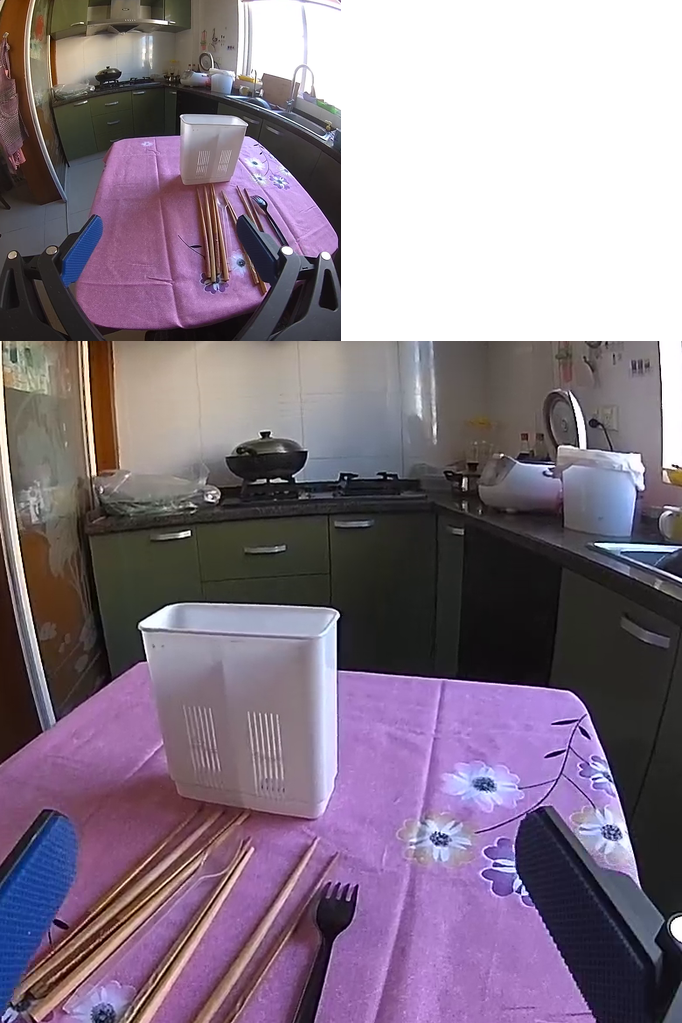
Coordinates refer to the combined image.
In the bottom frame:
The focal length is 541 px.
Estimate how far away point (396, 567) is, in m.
1.936
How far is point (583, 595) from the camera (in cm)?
95.5
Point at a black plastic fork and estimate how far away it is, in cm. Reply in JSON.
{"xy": [314, 974], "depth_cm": 28.0}
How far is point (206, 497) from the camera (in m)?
1.935
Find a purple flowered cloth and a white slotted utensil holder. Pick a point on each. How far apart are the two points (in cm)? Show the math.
Purple flowered cloth: at (470, 967), depth: about 27.5 cm
White slotted utensil holder: at (245, 706), depth: about 39.1 cm
Gap in the image plane: about 20.7 cm
Depth gap = 39.1 - 27.5 = 11.6 cm
Distance = sqrt(gap in the image plane^2 + depth gap^2) = sqrt(20.7^2 + 11.6^2) = 23.7 cm
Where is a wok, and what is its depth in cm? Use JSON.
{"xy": [264, 454], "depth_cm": 188.7}
